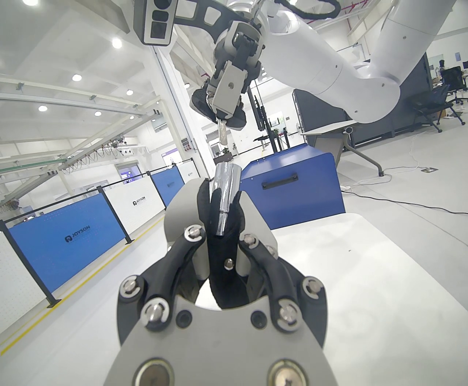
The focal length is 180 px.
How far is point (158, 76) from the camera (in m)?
4.132
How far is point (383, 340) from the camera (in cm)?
23.7
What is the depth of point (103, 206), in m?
3.129
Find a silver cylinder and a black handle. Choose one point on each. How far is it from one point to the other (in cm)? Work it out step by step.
Silver cylinder: pixel (228, 173), depth ≈ 12.4 cm
Black handle: pixel (267, 185), depth ≈ 70.0 cm
Difference in the image plane ≈ 17.4 cm
Depth difference = 70.0 − 12.4 = 57.6 cm
Distance = √(difference in the image plane² + depth difference²) = √(17.4² + 57.6²) = 60.2 cm
